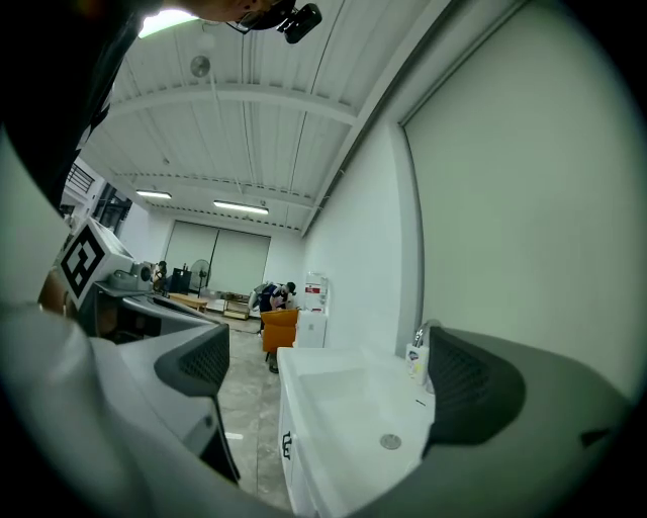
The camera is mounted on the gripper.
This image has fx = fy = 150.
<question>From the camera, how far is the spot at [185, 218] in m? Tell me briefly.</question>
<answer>I'd say 3.61 m.</answer>
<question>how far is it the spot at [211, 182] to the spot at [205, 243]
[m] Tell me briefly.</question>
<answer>About 2.19 m, straight-line.</answer>
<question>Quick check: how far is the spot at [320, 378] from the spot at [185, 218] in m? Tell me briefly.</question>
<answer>approx 5.48 m</answer>
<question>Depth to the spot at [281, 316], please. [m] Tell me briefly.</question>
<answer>It's roughly 1.89 m from the lens.</answer>
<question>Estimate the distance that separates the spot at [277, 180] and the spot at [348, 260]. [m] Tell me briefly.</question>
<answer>Roughly 2.04 m.</answer>
